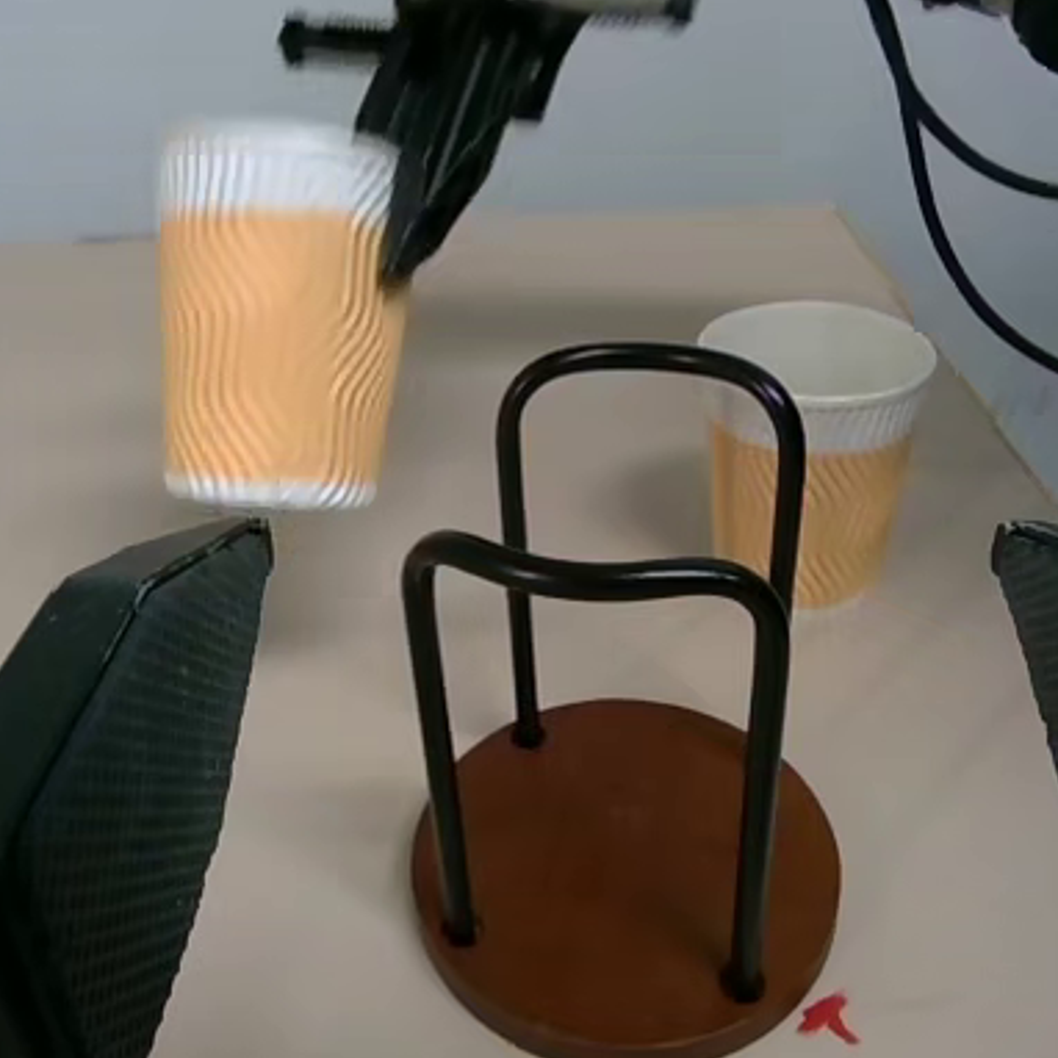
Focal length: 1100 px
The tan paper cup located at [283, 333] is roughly 6.3cm across.
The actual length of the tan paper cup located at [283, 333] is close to 9.8cm.
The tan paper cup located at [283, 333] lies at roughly 28.3cm from the camera.
